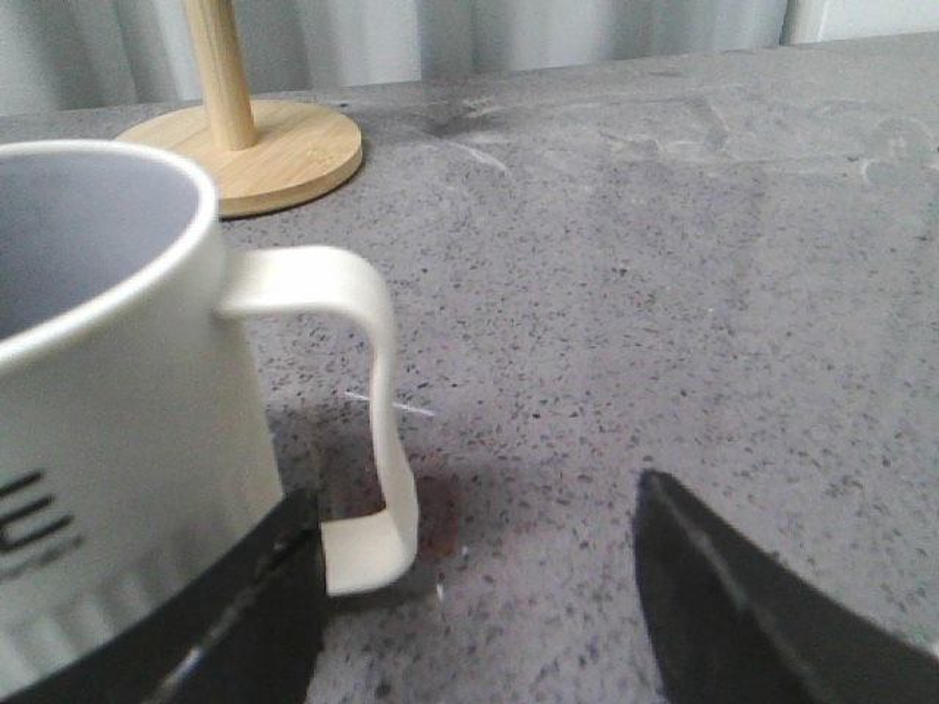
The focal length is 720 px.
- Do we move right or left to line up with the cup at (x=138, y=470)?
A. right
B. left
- B
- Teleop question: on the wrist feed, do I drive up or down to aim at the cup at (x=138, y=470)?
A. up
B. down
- A
